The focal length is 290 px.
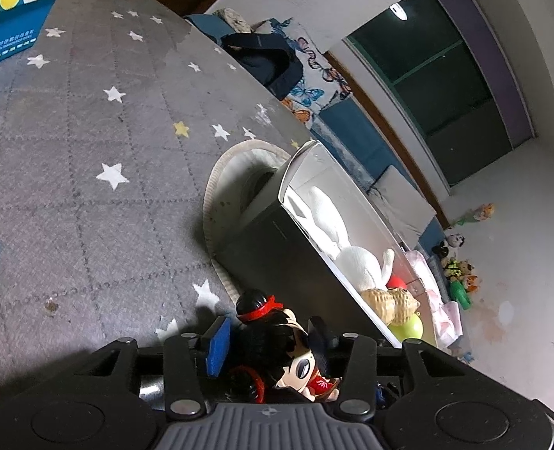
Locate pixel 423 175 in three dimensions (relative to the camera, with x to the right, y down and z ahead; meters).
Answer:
(1.368, -0.493, 2.473)

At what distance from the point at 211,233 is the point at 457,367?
18.1 centimetres

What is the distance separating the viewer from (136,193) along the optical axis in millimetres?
177

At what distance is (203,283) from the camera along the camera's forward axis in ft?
0.596

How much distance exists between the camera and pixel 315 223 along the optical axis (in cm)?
31.3

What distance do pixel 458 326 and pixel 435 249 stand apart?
2001mm

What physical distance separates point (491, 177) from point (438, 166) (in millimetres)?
631

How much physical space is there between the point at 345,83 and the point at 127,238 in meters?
1.713

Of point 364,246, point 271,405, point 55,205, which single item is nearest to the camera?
point 271,405

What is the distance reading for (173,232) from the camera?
0.185 m

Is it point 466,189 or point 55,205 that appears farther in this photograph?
point 466,189

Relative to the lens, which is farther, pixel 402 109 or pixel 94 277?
pixel 402 109

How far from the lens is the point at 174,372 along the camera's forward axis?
7.1cm

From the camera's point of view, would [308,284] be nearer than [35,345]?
No

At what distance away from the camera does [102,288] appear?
12.8cm

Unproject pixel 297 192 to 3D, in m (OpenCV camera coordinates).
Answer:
(0.024, -0.040, 0.349)

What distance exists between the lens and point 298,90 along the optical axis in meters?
1.482

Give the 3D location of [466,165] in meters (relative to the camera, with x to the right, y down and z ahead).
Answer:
(1.985, -0.675, 2.559)

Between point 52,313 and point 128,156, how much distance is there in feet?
0.407

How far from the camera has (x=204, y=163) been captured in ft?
0.823

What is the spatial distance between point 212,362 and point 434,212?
229.7 centimetres

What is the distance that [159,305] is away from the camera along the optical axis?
149 mm

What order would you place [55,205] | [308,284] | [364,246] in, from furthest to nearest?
[364,246]
[308,284]
[55,205]
